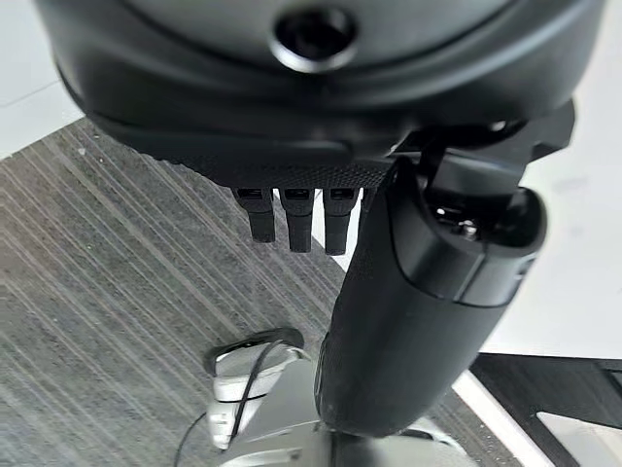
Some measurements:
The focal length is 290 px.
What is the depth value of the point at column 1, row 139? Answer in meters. Looks like 0.474m.
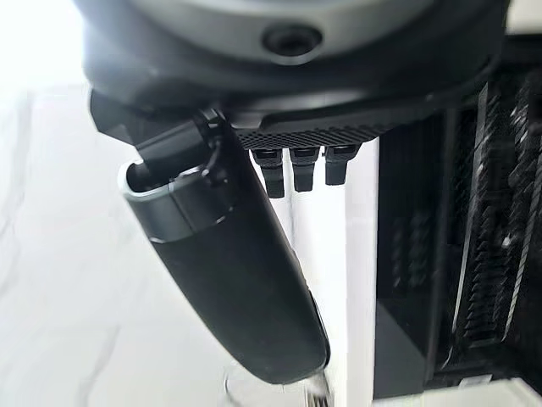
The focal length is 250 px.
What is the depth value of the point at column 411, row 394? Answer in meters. Looks like 0.427m.
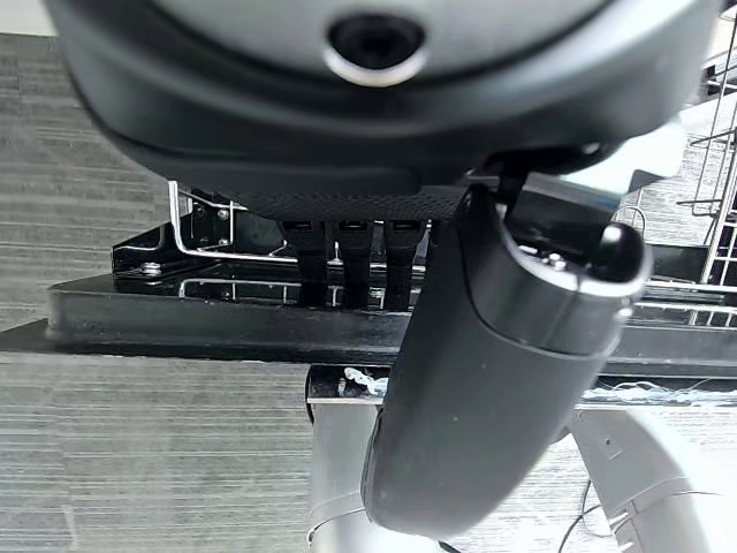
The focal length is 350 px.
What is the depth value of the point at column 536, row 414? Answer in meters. Looks like 0.065m.
